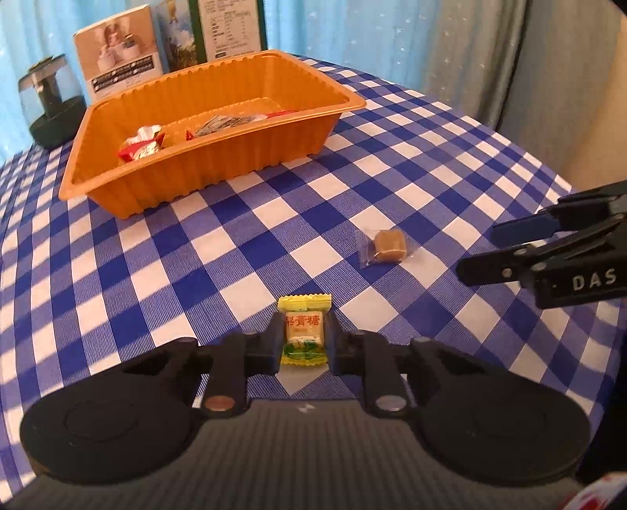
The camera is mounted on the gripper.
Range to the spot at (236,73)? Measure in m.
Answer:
0.335
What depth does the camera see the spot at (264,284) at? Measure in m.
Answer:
0.193
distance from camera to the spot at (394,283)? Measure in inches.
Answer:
7.5
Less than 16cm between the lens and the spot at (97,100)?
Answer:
Nope.
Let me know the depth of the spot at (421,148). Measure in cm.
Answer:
30.1
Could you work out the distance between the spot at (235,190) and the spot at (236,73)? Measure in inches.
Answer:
8.0
